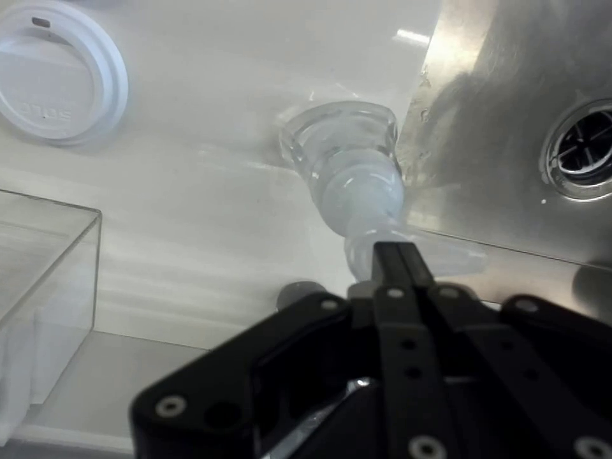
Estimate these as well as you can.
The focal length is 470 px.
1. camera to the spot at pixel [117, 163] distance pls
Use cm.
I'd estimate 34.2 centimeters.
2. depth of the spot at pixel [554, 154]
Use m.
The depth is 0.542 meters.
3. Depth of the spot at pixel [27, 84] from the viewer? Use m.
Maybe 0.300 meters.
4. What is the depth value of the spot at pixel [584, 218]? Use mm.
The spot at pixel [584, 218] sits about 577 millimeters away.
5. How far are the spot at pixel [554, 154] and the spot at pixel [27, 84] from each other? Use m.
The distance is about 0.524 meters.
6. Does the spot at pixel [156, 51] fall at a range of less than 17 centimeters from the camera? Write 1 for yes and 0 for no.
0
